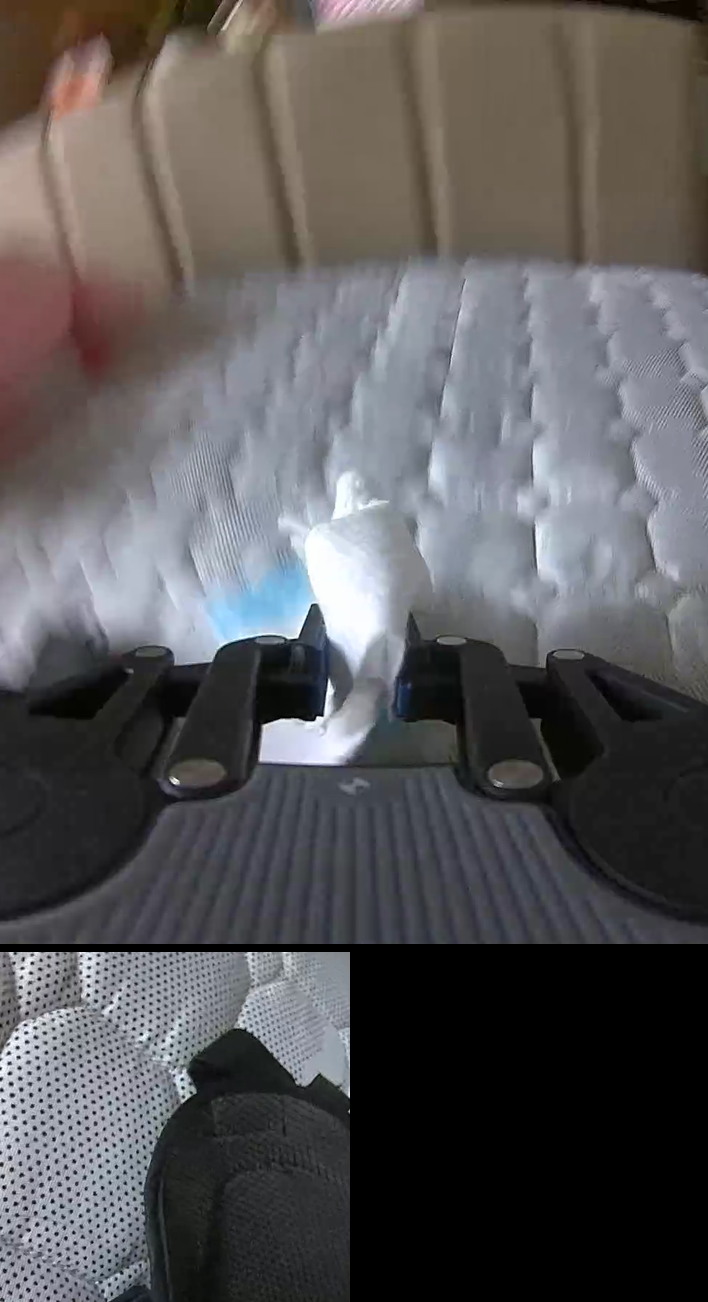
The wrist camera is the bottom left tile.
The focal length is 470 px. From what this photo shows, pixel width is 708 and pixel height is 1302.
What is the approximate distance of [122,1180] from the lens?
0.464 feet

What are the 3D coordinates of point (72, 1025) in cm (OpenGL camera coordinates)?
(-3.1, 3.0, -13.8)

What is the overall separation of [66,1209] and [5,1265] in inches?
0.93

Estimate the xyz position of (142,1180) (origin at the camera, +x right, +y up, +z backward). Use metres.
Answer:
(-0.010, -0.016, -0.144)

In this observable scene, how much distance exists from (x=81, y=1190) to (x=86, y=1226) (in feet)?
0.033

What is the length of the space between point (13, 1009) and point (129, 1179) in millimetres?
61

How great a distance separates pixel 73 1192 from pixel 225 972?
0.101 metres

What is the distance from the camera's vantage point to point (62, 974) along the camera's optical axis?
0.136 m

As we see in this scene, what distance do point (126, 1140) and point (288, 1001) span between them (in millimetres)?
99

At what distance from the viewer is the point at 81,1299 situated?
0.128 metres

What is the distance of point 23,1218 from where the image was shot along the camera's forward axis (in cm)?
12.3

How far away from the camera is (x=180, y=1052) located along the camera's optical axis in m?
0.162

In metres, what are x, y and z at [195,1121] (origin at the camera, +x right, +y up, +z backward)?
(0.006, 0.002, -0.142)

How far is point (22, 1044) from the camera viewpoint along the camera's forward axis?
5.02 inches

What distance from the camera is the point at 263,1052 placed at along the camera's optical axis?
173 millimetres

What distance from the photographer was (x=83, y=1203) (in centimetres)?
13.4

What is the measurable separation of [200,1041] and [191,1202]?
6.2 cm

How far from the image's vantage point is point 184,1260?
12.6cm
